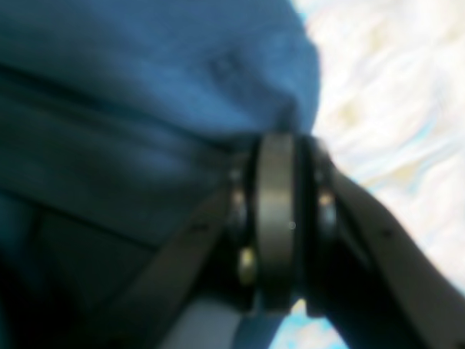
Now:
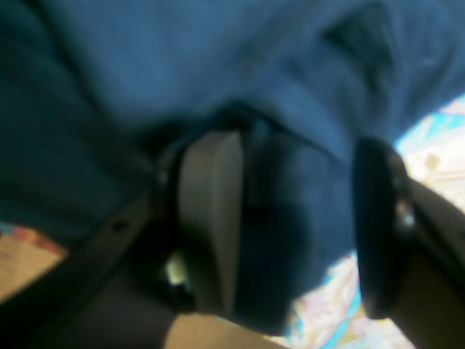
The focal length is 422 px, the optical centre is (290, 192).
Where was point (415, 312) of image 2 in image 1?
on the gripper
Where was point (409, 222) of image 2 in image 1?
on the gripper
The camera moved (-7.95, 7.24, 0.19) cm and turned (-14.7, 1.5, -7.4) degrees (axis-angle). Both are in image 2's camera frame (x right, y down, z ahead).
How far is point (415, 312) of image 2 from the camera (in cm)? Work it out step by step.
Same point in image 1: it moves with the camera, so can't triangulate
Depth ≈ 8.9 cm
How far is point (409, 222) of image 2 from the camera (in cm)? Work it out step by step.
Same point in image 1: it moves with the camera, so can't triangulate
Depth ≈ 8.6 cm
